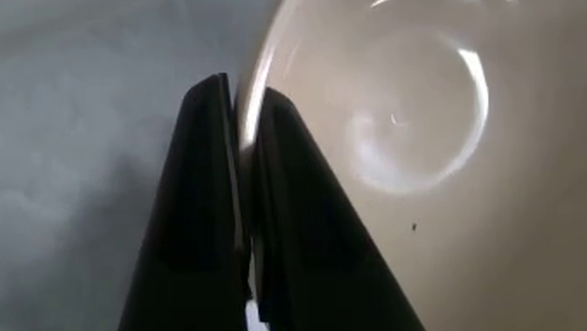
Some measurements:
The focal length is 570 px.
Q: What's the camera's distance to the spot at (26, 92)?
A: It's about 62.7 cm away.
Q: How far is the spot at (11, 191) away from the spot at (26, 92)?
A: Best guess: 12.0 cm.
Q: I'm wondering how far the spot at (127, 160) is from the spot at (0, 307).
A: That's roughly 23.4 cm.
Q: For this image, is the spot at (127, 160) less than 40 cm away from the camera? Reply YES or NO.
A: NO.
Q: How far does the camera sit from the spot at (115, 163)?
A: 65.9 cm from the camera.
